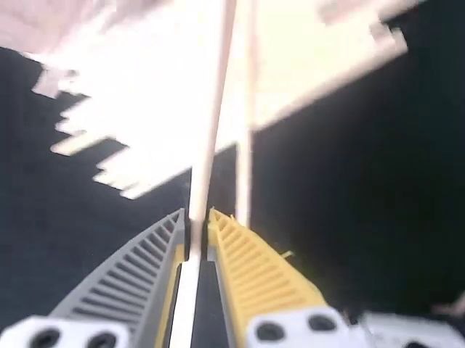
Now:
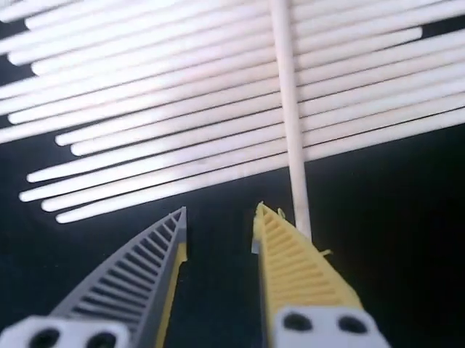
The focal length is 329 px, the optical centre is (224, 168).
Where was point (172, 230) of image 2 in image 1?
on the gripper
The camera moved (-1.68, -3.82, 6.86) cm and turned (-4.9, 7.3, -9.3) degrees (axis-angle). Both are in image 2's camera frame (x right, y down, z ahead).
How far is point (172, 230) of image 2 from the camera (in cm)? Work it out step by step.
Match in image 1: it moves with the camera, so can't triangulate
Depth by eye ≈ 11.8 cm
